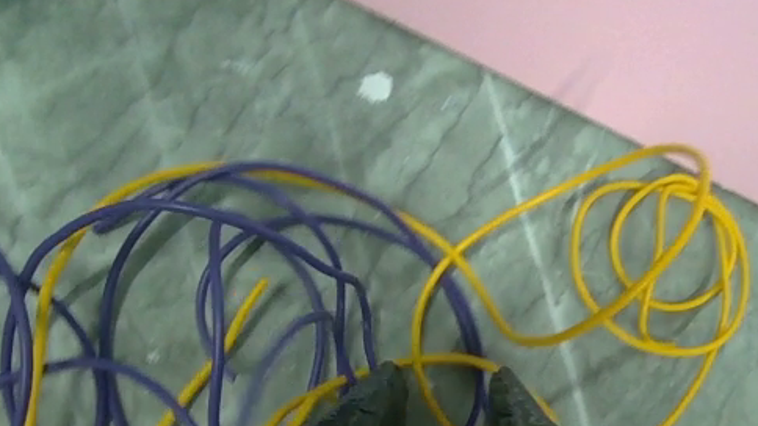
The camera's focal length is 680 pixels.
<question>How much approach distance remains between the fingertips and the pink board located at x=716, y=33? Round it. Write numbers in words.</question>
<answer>four inches</answer>
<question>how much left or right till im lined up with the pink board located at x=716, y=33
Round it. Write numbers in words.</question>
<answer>right: three inches</answer>
